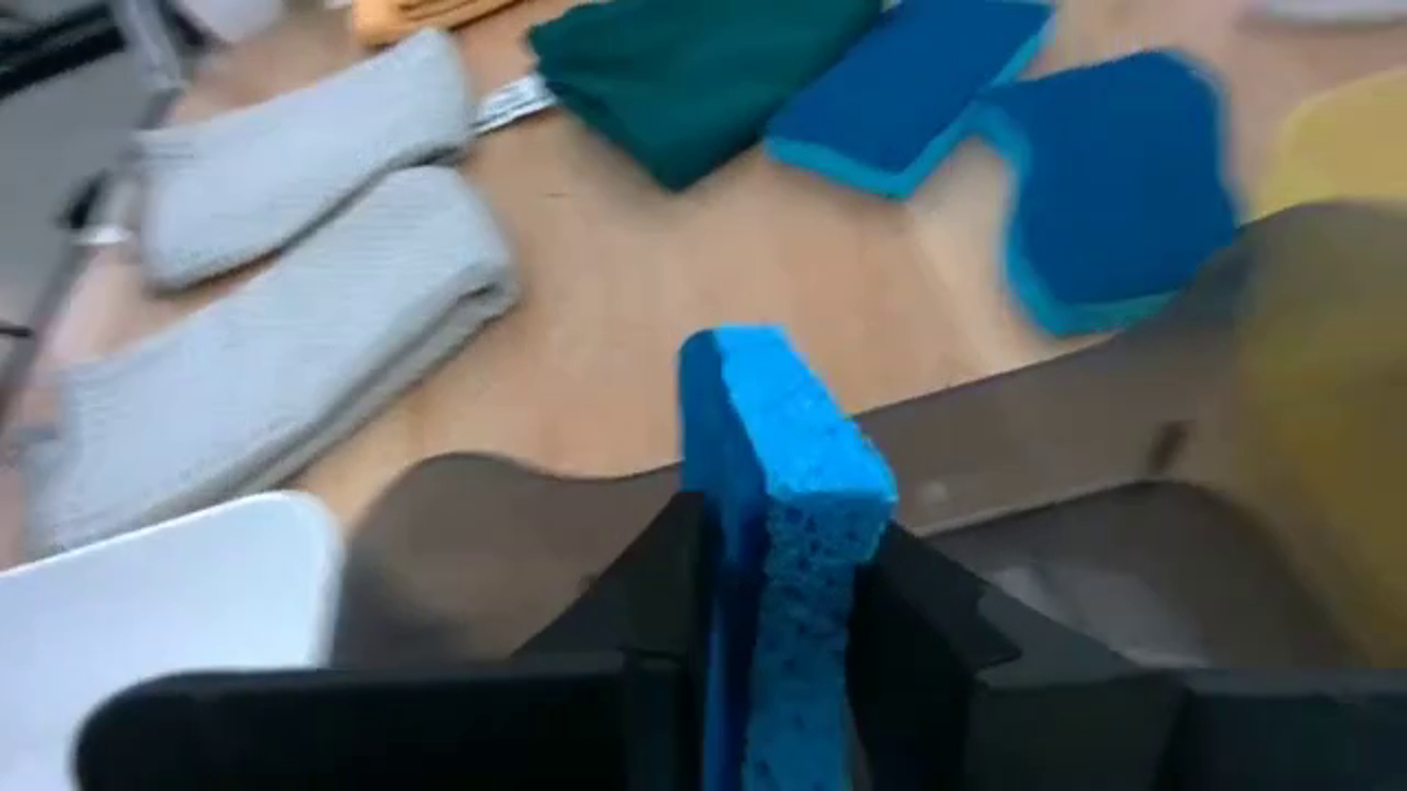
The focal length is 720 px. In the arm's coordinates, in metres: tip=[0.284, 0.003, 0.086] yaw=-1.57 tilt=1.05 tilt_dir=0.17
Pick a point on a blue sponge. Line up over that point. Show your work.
Blue sponge: pixel (783, 464)
Spot straight below the gripper: (774, 523)
Gap right in the picture ~ 0.007 m
Gap up in the picture ~ -0.009 m (measured parallel to the ground, though from here the point appears above the landing spot)
Picture right, in the arm's axes = (cos(yaw), sin(yaw)) = (cos(-1.57), sin(-1.57)) = (0.001, -1.000)
Picture up, in the arm's axes = (-sin(yaw), cos(yaw)) = (1.000, 0.001)
Move = gap right * picture right + gap up * picture up = 0.007 * (0.001, -1.000) + (-0.009) * (1.000, 0.001) = (-0.009, -0.007) m
Target = tip + move = (0.284, 0.003) + (-0.009, -0.007) = (0.275, -0.004) m
Distance to move = sqrt((-0.009)**2 + (-0.007)**2) = 0.011 m
Lined up before moving (within 0.02 m)? 0.011 < 0.02, so yes
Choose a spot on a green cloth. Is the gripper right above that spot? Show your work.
Green cloth: pixel (676, 73)
Spot straight below the gripper: (774, 523)
Gap right in the picture ~ -0.037 m
Gap up in the picture ~ 0.243 m
Picture right, in the arm's axes = (cos(yaw), sin(yaw)) = (cos(-1.57), sin(-1.57)) = (0.001, -1.000)
Picture up, in the arm's axes = (-sin(yaw), cos(yaw)) = (1.000, 0.001)
Move = gap right * picture right + gap up * picture up = -0.037 * (0.001, -1.000) + 0.243 * (1.000, 0.001) = (0.243, 0.037) m
Target = tip + move = (0.284, 0.003) + (0.243, 0.037) = (0.527, 0.040) m
Distance to move = sqrt(0.243**2 + 0.037**2) = 0.246 m
Lined up (within 0.02 m)? 0.246 >= 0.02, so no
